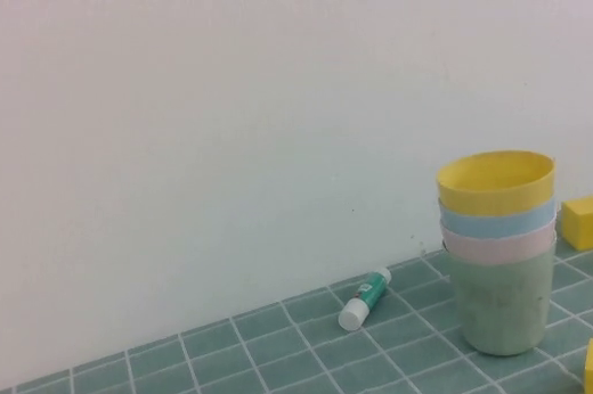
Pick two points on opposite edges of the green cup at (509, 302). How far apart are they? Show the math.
True size ≈ 6.4 cm
Edges: (457, 306), (549, 299)
Size in the image = √((549 − 457)² + (306 − 299)²) = 92 px
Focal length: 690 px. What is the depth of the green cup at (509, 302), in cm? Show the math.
Distance from the camera = focal length × true size / size in the image = 690 × 6.4 / 92 = 48.0 cm
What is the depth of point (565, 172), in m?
0.71
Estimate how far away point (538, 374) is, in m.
0.49
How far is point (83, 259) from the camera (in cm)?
58.4
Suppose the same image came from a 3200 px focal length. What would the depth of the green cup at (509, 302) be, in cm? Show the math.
Distance from the camera = focal length × true size / size in the image = 3200 × 6.4 / 92 = 222.6 cm
